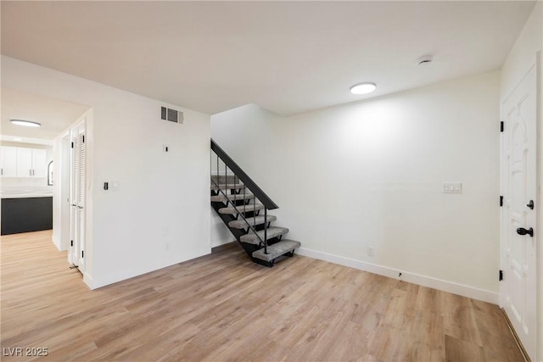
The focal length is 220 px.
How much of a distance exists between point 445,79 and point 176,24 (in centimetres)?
281

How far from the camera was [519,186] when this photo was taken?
5.64ft

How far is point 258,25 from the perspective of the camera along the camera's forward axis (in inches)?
62.1

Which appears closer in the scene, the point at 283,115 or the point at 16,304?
the point at 16,304

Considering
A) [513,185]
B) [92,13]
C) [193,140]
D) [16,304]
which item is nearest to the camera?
[92,13]

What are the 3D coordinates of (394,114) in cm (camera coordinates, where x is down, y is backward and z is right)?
(-87, -285, 162)

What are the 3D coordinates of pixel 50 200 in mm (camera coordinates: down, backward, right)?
(509, -5617, -5760)

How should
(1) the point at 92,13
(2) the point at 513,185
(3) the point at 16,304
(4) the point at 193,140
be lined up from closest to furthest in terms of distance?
(1) the point at 92,13, (2) the point at 513,185, (3) the point at 16,304, (4) the point at 193,140

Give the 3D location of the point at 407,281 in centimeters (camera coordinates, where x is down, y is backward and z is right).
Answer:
(128, -275, 174)

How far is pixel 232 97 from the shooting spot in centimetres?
298

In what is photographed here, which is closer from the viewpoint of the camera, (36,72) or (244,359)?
(244,359)

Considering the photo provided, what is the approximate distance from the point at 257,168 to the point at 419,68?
9.56 ft

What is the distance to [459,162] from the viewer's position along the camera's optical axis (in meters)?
2.44

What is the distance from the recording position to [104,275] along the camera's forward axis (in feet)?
8.56

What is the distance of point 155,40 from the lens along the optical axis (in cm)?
176

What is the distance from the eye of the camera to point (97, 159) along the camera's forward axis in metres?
2.57

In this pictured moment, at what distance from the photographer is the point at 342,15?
4.87ft

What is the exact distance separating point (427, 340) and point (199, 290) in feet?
7.40

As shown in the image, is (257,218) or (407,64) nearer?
(407,64)

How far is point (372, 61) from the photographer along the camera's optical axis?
2.07 m

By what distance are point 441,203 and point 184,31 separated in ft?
10.3

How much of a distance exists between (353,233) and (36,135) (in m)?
6.10

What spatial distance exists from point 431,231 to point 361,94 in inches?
75.4
